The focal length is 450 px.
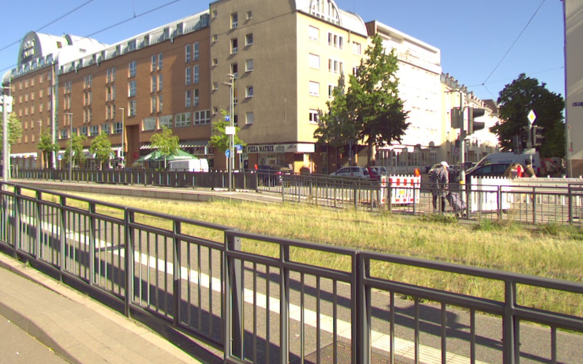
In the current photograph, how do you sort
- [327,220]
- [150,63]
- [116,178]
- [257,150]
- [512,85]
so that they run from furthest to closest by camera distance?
[150,63] > [512,85] > [257,150] > [116,178] > [327,220]

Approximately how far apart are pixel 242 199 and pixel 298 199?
218 centimetres

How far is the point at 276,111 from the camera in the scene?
145ft

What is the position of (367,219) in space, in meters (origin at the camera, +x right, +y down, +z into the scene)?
(2.01, 0.97, 12.04)

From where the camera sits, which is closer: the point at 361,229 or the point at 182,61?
the point at 361,229

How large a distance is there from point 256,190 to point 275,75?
27705 millimetres

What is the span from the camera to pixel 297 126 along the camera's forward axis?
4260 cm

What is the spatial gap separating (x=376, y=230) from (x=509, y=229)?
2927 millimetres

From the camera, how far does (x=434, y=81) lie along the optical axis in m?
69.7

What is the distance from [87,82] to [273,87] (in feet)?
141

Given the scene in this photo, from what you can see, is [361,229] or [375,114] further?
[375,114]

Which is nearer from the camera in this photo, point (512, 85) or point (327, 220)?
point (327, 220)

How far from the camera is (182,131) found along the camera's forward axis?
55.5 meters

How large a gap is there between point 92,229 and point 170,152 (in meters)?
41.7

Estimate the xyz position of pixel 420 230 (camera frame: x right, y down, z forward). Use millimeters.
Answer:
(2843, 1029, 10061)

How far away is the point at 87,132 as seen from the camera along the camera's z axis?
7268 cm

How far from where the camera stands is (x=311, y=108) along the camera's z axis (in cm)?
4421

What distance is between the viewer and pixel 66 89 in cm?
7796

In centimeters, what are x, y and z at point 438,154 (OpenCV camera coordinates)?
(2310, -429, 7105)

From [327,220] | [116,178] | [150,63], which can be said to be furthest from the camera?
[150,63]

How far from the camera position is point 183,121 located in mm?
57936

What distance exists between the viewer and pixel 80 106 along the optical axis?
243ft

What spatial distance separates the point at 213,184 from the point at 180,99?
38240 mm
